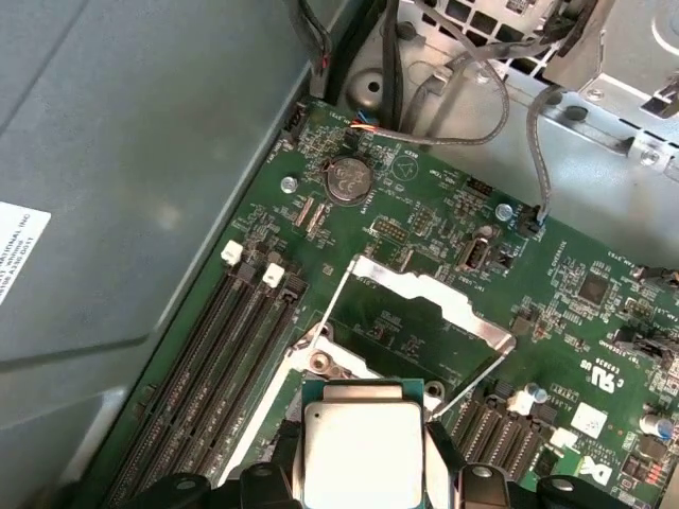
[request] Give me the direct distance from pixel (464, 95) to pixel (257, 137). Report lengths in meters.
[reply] About 0.110 m
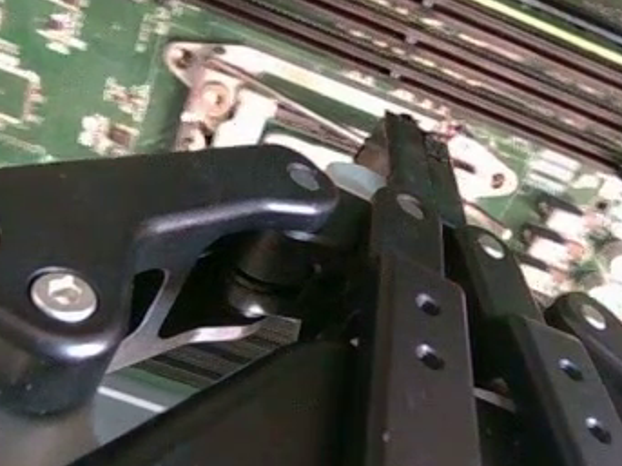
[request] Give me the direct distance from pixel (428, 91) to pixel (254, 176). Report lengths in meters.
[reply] About 0.095 m
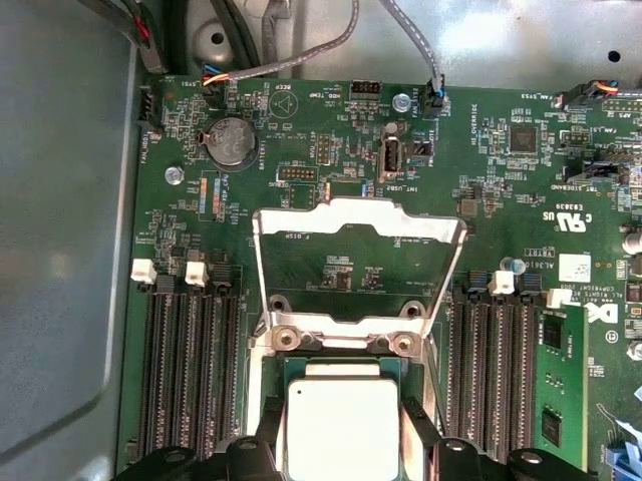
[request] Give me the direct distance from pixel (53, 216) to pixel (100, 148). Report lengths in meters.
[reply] About 0.036 m
